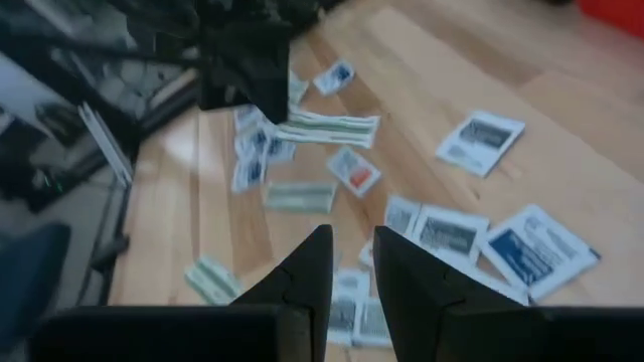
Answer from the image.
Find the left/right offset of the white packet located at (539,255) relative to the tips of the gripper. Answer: 126 millimeters to the right.
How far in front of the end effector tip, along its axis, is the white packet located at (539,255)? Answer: Around 81 millimeters.
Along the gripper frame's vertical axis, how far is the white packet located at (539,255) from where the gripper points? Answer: 59 millimeters down.
